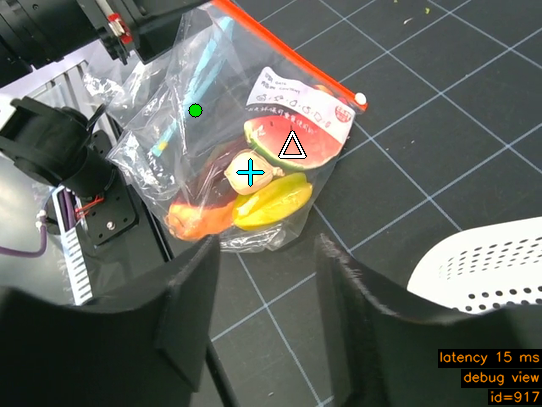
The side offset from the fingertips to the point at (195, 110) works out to 0.08 m left.
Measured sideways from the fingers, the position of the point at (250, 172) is 0.02 m left.
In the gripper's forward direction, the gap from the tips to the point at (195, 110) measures 0.21 m.
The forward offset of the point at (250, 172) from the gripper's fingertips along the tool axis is 0.15 m.
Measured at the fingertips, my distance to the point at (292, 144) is 0.22 m.
